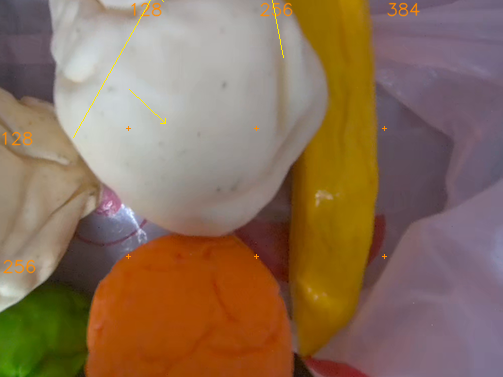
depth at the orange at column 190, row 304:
7.4 centimeters
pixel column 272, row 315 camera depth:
7.9 centimeters
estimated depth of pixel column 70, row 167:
9.4 centimeters
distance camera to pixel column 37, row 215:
8.5 centimeters
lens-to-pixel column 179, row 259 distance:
8.1 centimeters
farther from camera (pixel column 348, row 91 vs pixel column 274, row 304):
pixel column 348, row 91
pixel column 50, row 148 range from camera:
8.8 centimeters
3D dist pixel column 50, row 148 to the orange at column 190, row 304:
5.7 centimeters
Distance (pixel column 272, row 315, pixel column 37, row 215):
6.6 centimeters
